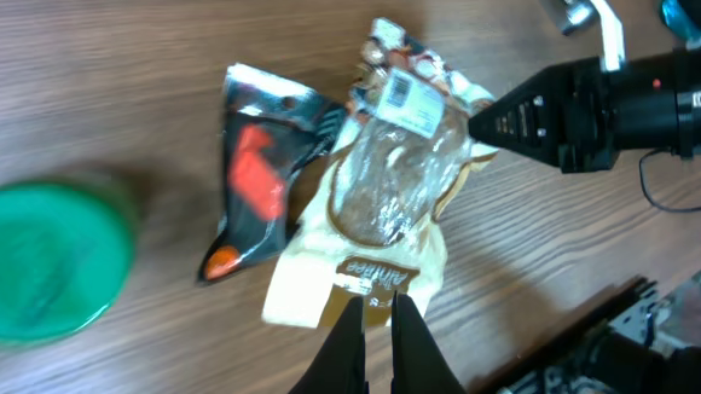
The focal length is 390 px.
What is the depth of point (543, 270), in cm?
44.2
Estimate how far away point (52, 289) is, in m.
0.159
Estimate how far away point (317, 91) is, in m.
0.287
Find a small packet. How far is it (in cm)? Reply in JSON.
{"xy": [283, 121], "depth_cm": 26.5}
